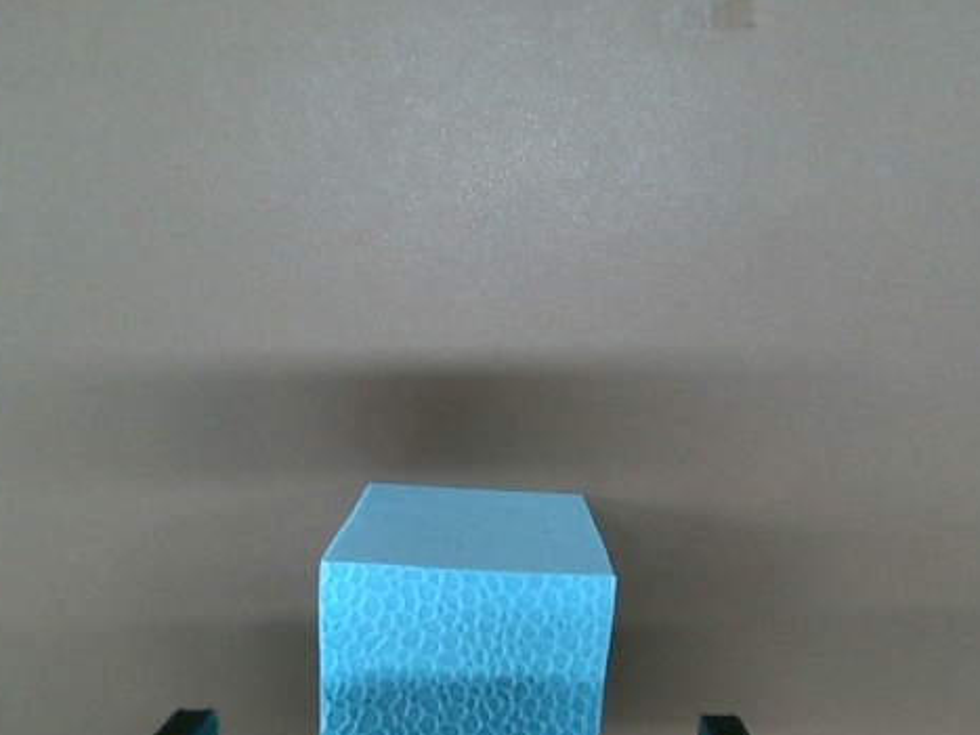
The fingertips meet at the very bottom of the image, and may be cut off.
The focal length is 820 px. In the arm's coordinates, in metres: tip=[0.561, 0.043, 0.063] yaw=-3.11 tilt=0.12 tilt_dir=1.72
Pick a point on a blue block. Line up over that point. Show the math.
Blue block: pixel (466, 601)
Spot straight below the gripper: (461, 726)
Error right in the image ≈ 0.002 m
Error up in the image ≈ 0.026 m
Image right, in the arm's axes = (cos(yaw), sin(yaw)) = (cos(-3.11), sin(-3.11)) = (-1.000, -0.032)
Image up, in the arm's axes = (-sin(yaw), cos(yaw)) = (0.032, -1.000)
Move = error right * image right + error up * image up = 0.002 * (-1.000, -0.032) + 0.026 * (0.032, -1.000) = (-0.001, -0.026) m
Goal = tip + move = (0.561, 0.043) + (-0.001, -0.026) = (0.560, 0.017) m
Length of the move = sqrt((-0.001)^2 + (-0.026)^2) = 0.026 m
Lined up before the move (within 0.02 m)? 0.026 >= 0.02, so no
